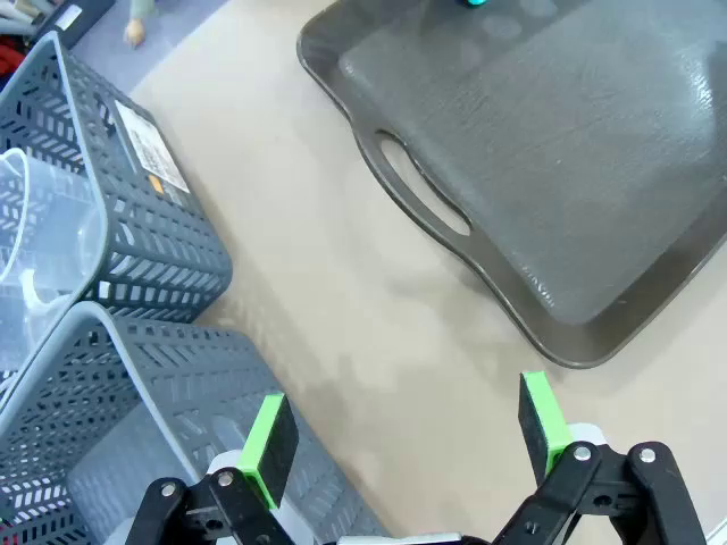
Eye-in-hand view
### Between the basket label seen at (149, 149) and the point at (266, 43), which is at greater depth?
point at (266, 43)

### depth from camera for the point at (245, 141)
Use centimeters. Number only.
28.5

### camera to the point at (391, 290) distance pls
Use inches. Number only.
9.9

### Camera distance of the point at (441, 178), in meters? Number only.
0.246

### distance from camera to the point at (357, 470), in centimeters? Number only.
24.4

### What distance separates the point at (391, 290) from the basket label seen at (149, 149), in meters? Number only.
0.195

